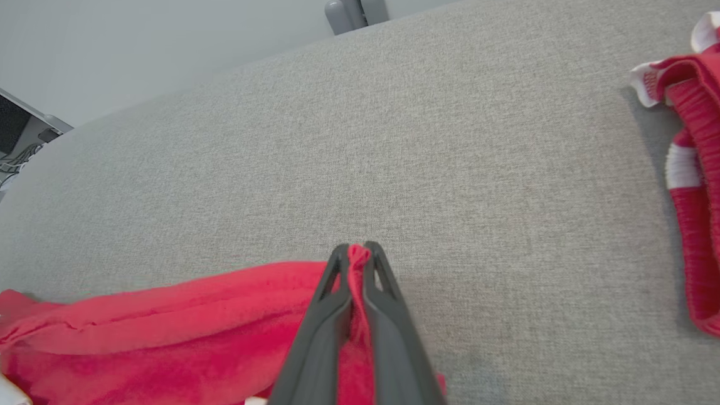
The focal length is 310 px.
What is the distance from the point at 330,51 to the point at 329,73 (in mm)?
41

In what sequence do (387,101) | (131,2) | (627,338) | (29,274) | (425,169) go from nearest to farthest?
(627,338)
(425,169)
(387,101)
(29,274)
(131,2)

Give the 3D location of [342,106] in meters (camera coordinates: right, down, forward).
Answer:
(-0.015, -0.075, 0.248)

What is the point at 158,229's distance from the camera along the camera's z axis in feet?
0.820

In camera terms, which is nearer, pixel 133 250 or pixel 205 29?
pixel 133 250

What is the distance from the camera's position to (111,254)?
257mm

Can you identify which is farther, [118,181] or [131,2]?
[131,2]

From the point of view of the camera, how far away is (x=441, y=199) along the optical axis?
178 mm

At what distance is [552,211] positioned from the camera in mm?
156

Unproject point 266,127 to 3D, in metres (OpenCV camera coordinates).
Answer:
(-0.080, -0.064, 0.267)

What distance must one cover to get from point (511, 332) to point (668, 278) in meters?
0.069

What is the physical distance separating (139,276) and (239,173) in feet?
0.368

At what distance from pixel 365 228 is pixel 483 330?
0.271 feet

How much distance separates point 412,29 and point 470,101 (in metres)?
0.115

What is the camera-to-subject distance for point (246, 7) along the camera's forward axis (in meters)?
0.603

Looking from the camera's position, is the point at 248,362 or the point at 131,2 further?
the point at 131,2

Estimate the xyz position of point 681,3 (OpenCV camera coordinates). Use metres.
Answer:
(0.206, -0.128, 0.198)

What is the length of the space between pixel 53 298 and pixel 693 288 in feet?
1.447

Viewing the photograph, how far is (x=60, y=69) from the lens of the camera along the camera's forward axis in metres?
0.752

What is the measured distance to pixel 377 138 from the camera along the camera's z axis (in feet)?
0.712

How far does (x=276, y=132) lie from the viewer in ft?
0.850

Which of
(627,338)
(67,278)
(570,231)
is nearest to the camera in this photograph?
(627,338)

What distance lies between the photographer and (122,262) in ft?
0.812
